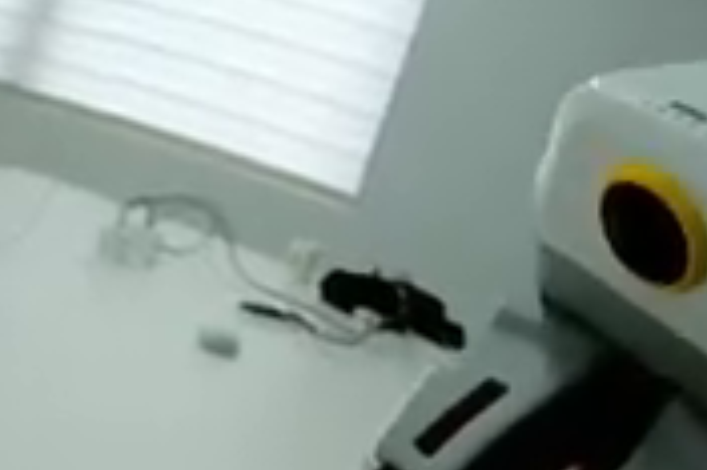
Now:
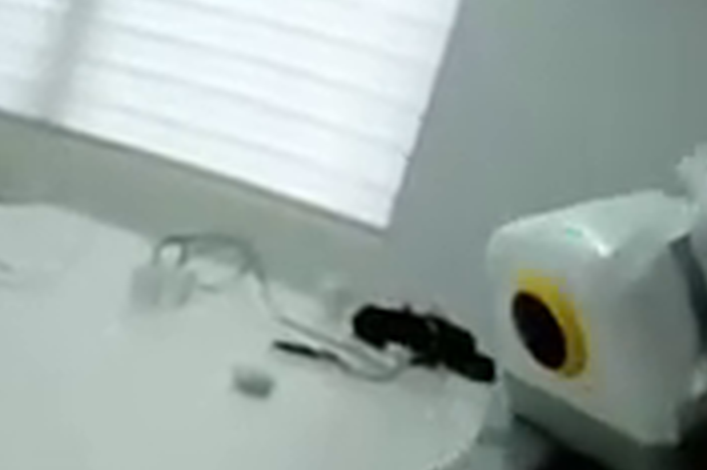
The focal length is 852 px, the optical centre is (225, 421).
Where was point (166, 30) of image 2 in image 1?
out of view
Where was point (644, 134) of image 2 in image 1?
hidden
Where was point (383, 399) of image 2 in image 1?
[350, 363]
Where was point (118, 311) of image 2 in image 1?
[84, 272]
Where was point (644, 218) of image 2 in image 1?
moved
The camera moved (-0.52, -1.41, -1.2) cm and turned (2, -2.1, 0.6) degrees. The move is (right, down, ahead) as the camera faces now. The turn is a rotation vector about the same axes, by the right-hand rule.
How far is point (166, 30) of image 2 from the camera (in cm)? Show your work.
In image 1: out of view, so can't triangulate
Estimated depth ≈ 247.1 cm
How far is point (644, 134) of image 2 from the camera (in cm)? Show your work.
In image 1: hidden, so can't triangulate
Estimated depth ≈ 204.6 cm
